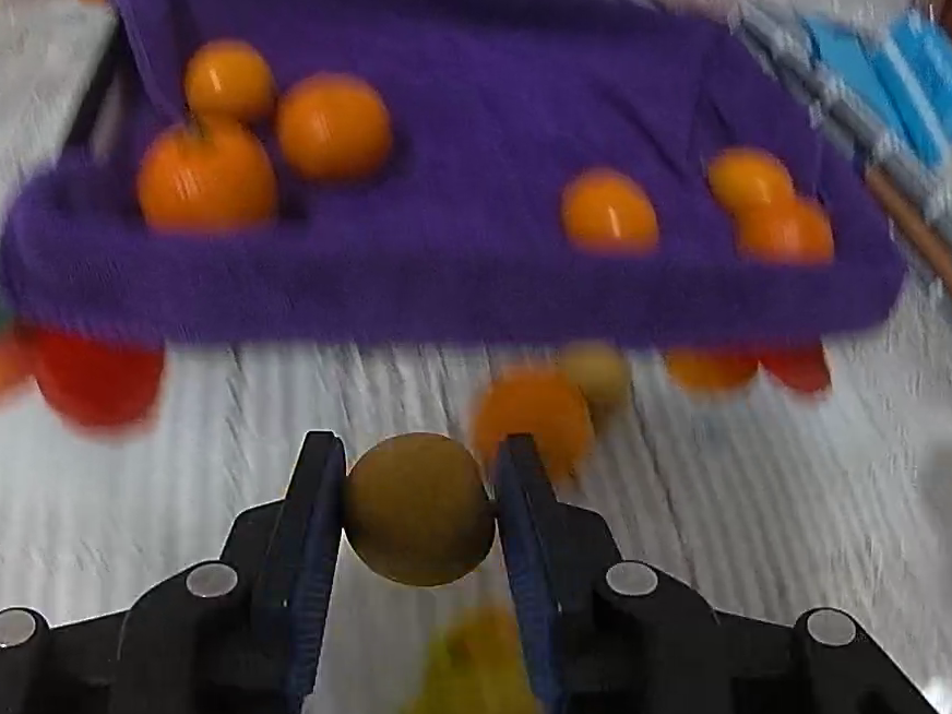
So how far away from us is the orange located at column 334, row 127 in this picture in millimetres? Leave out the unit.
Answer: 224
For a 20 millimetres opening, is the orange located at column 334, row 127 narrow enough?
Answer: Nope
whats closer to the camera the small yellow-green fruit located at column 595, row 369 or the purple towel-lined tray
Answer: small yellow-green fruit
